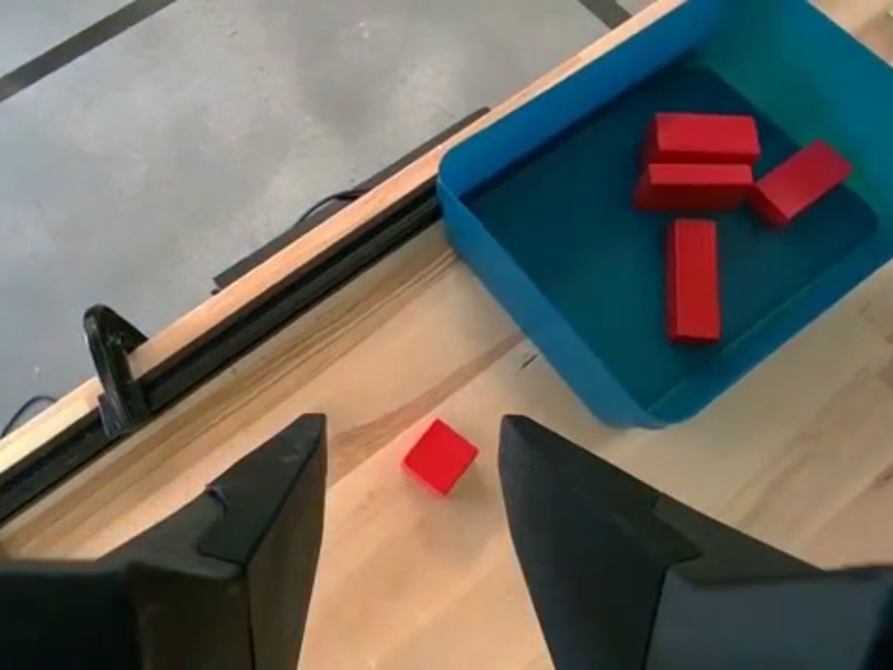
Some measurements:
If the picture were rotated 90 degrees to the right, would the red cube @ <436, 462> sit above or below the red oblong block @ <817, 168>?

above

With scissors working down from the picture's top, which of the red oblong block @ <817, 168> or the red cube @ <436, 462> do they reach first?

the red oblong block

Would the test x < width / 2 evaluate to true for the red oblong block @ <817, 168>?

no

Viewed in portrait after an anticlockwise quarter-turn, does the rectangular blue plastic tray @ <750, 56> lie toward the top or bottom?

top

